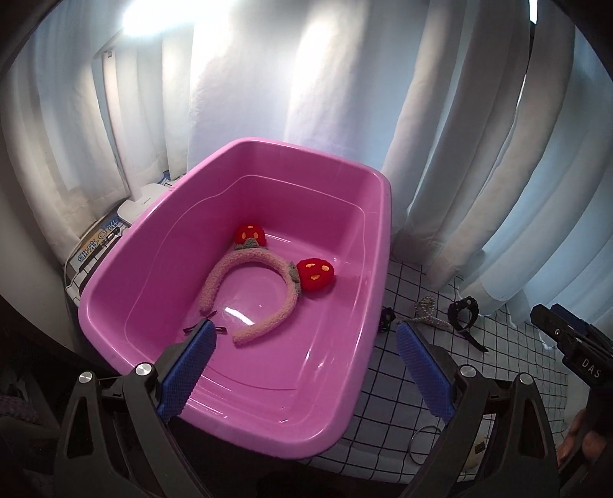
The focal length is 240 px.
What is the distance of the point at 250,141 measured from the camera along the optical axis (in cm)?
33.8

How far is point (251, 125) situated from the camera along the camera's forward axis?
38.6 centimetres

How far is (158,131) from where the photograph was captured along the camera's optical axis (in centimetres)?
45.9

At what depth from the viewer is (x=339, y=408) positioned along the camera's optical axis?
0.423 ft

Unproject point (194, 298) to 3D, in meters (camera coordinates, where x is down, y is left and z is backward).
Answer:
(0.066, 0.175, -0.341)

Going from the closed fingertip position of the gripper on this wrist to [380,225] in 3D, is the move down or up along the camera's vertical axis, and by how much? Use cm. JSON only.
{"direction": "up", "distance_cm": 6.8}

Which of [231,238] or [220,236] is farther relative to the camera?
[231,238]

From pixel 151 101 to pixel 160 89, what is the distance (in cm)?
3.5

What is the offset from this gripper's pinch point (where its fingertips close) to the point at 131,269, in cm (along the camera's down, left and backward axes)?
(-2.2, 18.0, -6.7)

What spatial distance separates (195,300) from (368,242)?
0.897 feet

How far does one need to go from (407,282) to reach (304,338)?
24.3cm

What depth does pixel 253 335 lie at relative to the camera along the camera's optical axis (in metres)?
0.33

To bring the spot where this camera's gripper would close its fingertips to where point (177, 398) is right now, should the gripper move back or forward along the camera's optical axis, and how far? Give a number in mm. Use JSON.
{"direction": "back", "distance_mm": 65}

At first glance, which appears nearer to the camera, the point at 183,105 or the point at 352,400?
the point at 352,400

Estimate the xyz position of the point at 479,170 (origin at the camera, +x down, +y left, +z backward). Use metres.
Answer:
(-0.136, -0.274, -0.279)

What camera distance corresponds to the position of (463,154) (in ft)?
0.91

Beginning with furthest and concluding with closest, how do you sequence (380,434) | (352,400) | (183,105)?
(183,105) → (380,434) → (352,400)

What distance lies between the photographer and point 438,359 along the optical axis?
7.5 centimetres

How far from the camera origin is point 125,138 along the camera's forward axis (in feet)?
1.14

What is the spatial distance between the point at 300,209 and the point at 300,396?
29.6cm

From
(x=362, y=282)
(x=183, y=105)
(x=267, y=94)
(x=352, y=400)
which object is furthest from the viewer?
(x=183, y=105)

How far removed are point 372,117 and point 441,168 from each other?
136mm

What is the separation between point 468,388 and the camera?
0.06m

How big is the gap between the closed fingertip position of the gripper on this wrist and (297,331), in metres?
0.23

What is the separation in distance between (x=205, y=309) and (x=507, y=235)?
0.56 m

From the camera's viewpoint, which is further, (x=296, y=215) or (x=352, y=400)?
(x=296, y=215)

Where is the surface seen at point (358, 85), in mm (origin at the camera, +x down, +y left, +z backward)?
(-226, -70, -245)
